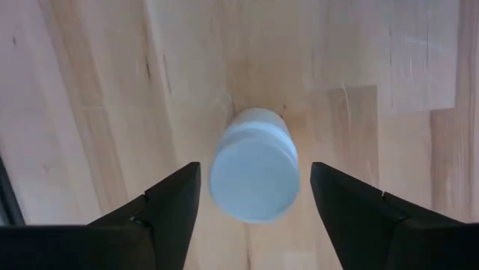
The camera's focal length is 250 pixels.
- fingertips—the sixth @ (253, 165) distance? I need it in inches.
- Roughly 0.7 inches.
